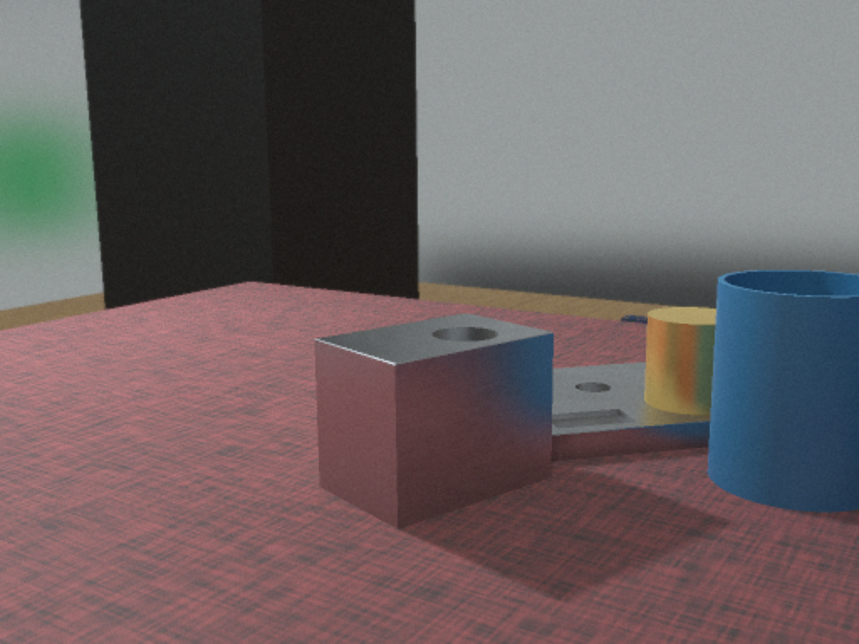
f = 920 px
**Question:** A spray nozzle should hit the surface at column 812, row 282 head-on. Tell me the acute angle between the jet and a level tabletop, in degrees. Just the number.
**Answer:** 0

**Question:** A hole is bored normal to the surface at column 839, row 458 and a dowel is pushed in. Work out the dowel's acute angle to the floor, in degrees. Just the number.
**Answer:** 0

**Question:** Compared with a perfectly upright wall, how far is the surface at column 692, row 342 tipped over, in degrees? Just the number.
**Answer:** 0

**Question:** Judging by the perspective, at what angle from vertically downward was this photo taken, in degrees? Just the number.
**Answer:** 78

